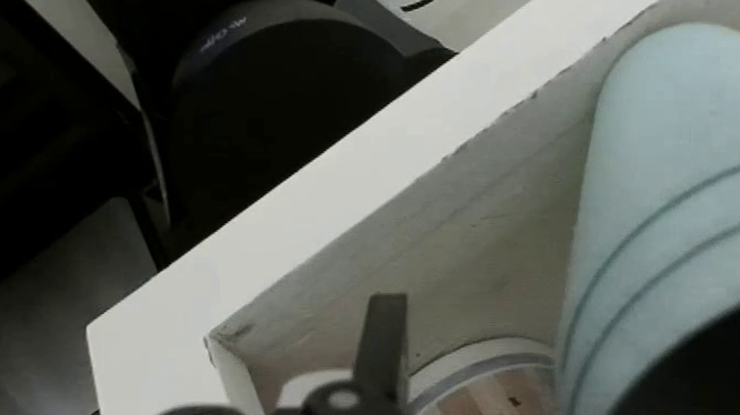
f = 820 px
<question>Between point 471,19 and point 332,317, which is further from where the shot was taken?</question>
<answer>point 471,19</answer>
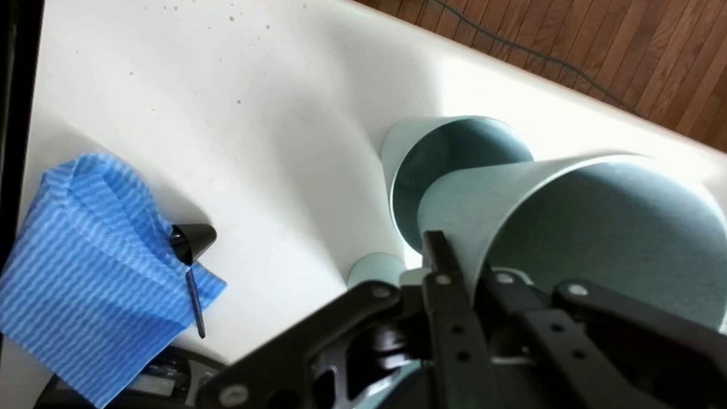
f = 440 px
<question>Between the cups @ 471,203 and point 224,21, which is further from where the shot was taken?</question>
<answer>point 224,21</answer>
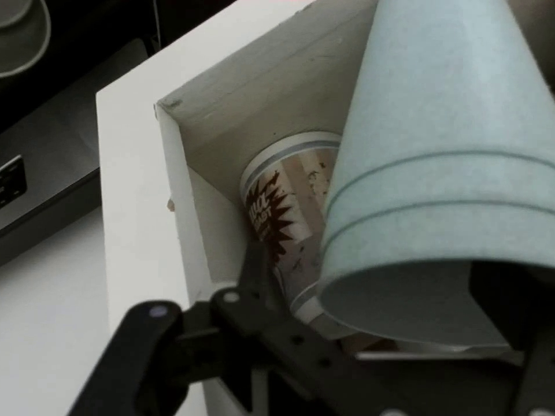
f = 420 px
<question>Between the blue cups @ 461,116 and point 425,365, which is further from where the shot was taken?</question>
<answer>the blue cups @ 461,116</answer>
